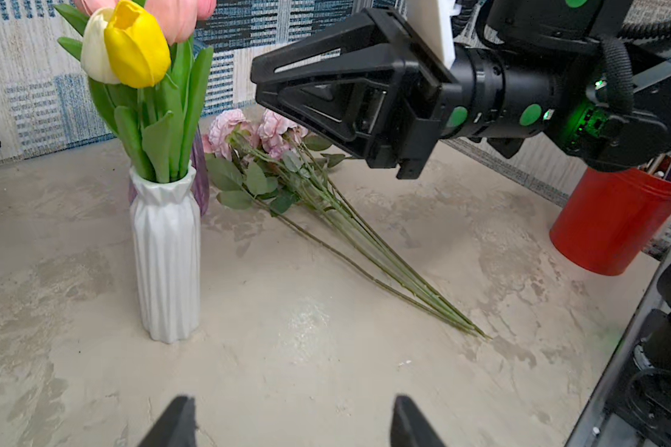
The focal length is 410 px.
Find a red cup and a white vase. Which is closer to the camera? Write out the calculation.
Red cup: at (613, 215), depth: about 55.3 cm
White vase: at (163, 210), depth: about 33.4 cm
Compare the depths: 33.4 < 55.3
Answer: white vase
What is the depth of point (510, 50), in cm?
27.7
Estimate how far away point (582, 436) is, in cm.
39.8
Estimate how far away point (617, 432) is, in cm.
40.5
